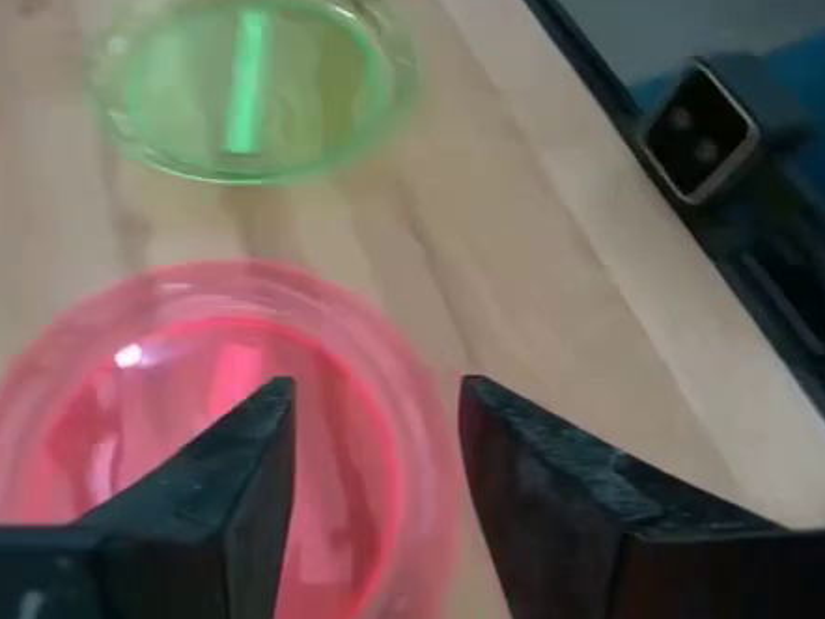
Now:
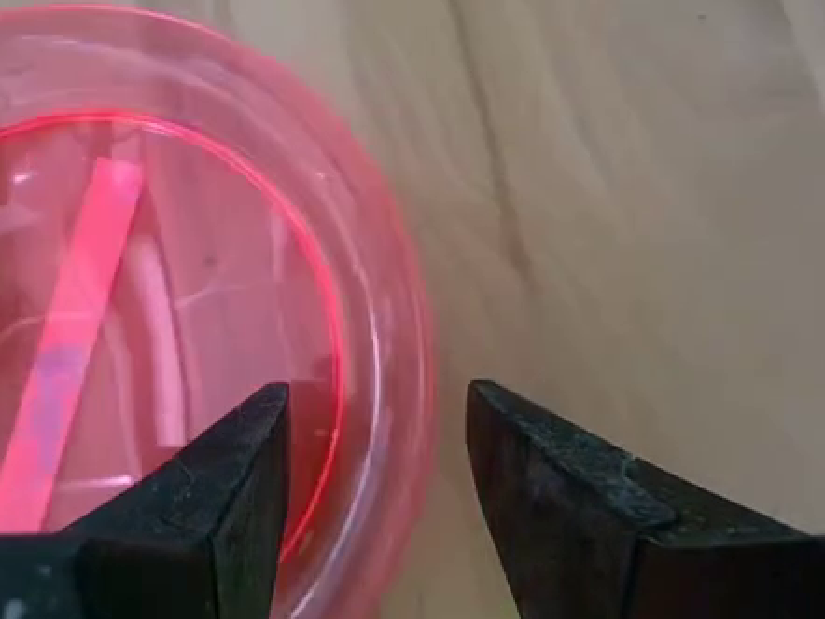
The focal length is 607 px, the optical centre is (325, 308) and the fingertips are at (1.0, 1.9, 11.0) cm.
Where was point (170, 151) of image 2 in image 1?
[274, 342]
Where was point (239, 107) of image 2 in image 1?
[315, 315]
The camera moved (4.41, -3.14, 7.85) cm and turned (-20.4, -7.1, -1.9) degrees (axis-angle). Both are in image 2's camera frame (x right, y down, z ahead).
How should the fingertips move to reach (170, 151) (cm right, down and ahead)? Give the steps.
Match in image 1: (274, 342)
Lens distortion: small
Without the rotation = (274, 342) rotated by (20.4, 7.1, 1.9) degrees = (352, 120)
Disparity in x = 352 − 170 = 182 px
Pixels from centre = 352 − 325 = 27 px
Depth = (focal length × move right − pixels from centre × move ahead) / disparity = (607 × 4.41 − 27 × 7.85) / 182 = (2676.87 − 211.95) / 182 = 2464.92 / 182 = 13.5 cm
Right of the camera = (x − centre x) × depth / focal length = (170 − 325) × 13.5 / 607 = -3.4 cm
Down from the camera = (y − centre y) × depth / focal length = (151 − 308) × 13.5 / 607 = -3.5 cm
Offset = (right, down, depth) − fingertips = (-3.4, -3.5, 13.5) − (1.0, 1.9, 11.0) = (-4.4, -5.4, 2.5) cm
Between the fingers? no
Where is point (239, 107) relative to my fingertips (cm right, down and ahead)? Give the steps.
Match in image 1: (315, 315)
Lens distortion: small
Without the rotation = (315, 315) rotated by (20.4, 7.1, 1.9) degrees = (397, 90)
Disparity in x = 397 − 239 = 158 px
Pixels from centre = 397 − 325 = 72 px
Depth = (focal length × move right − pixels from centre × move ahead) / disparity = (607 × 4.41 − 72 × 7.85) / 158 = (2676.87 − 565.2) / 158 = 2111.67 / 158 = 13.4 cm
Right of the camera = (x − centre x) × depth / focal length = (239 − 325) × 13.4 / 607 = -1.9 cm
Down from the camera = (y − centre y) × depth / focal length = (107 − 308) × 13.4 / 607 = -4.4 cm
Offset = (right, down, depth) − fingertips = (-1.9, -4.4, 13.4) − (1.0, 1.9, 11.0) = (-2.9, -6.3, 2.4) cm
Between the fingers? no
